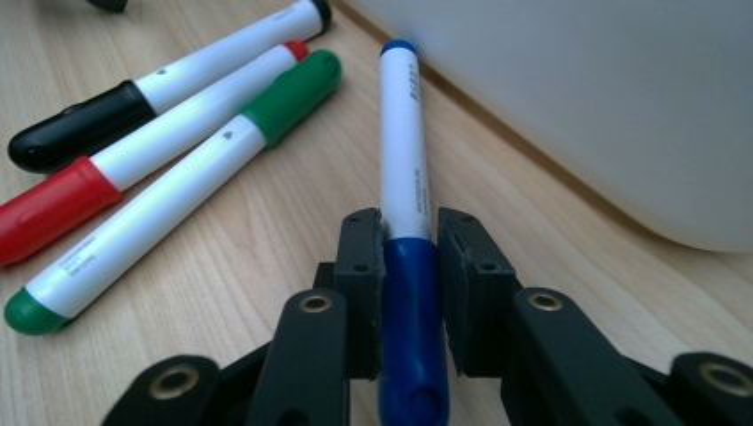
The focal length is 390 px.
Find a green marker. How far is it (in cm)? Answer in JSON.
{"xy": [73, 279], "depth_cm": 11.0}
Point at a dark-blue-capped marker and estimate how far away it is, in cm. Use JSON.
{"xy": [414, 394], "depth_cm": 7.6}
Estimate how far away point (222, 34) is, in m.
0.18
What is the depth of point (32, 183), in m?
0.14
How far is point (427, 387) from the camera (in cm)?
7.6
